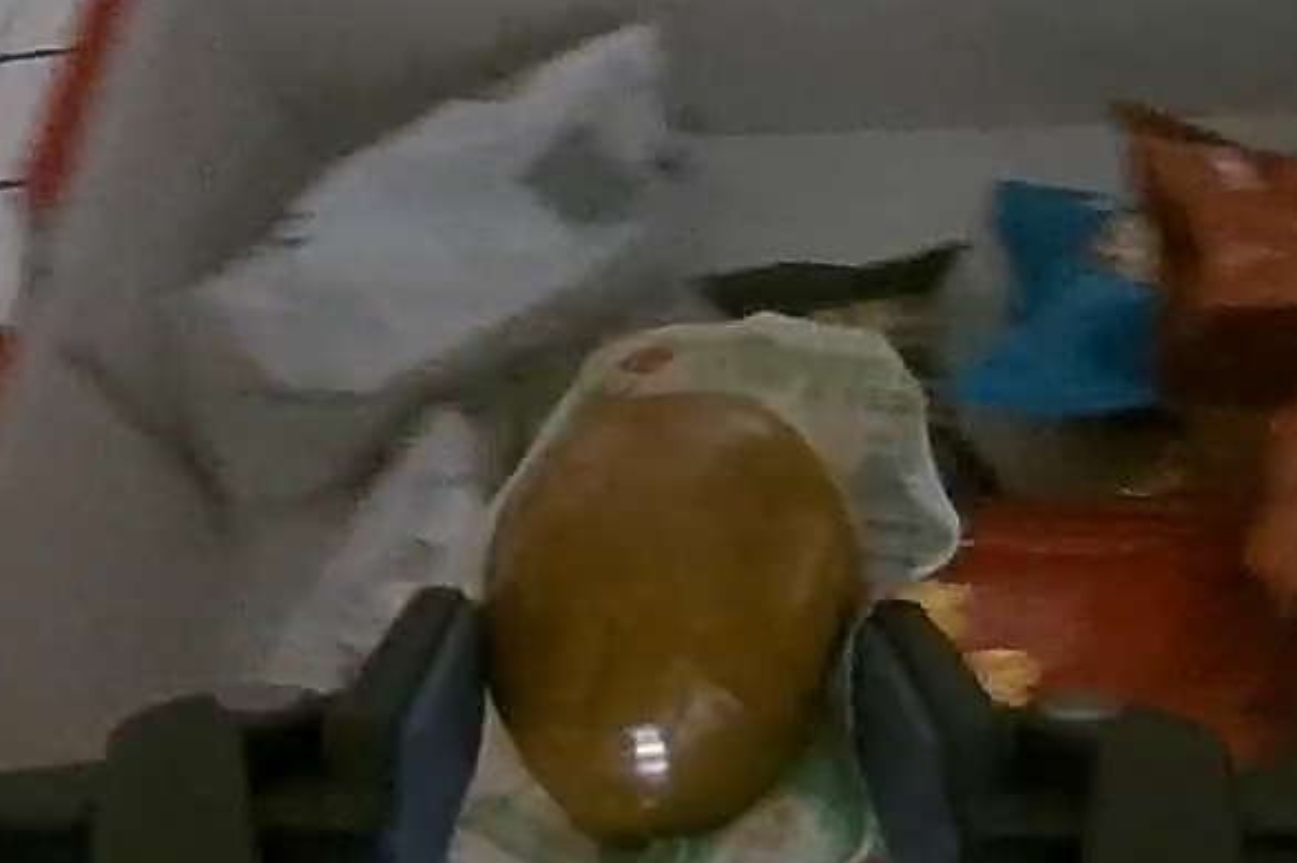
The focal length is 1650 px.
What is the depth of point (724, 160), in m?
0.386
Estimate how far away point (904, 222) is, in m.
0.368
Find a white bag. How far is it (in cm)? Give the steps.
Pixel: (505, 224)
Endpoints: (196, 411), (669, 132)
Span in pixels = √((669 − 196)² + (411 − 132)²) = 549 px
Real span ≈ 11.5 cm
Distance = focal length × real span ÷ span in pixels = 1650 × 11.5 ÷ 549 = 34.6 cm
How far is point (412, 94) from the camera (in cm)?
38.7
